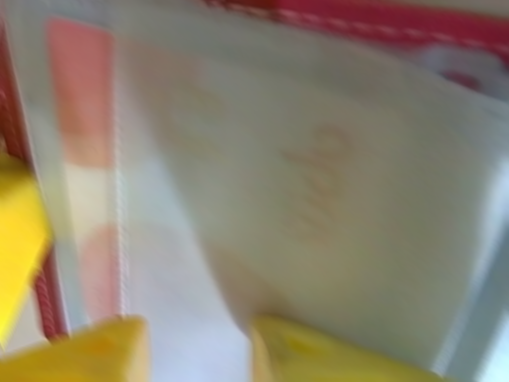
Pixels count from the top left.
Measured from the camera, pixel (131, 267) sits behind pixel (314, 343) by 2.0cm.
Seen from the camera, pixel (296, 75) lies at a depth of 6.9cm.
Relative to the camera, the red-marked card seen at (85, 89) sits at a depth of 8.7cm.
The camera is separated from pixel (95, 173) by 9.5cm.
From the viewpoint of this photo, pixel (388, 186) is 7.1cm away.
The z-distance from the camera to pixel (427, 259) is 7.4cm.
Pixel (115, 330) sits 8.3cm from the camera.
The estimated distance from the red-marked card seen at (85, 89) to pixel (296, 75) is 3.7cm.
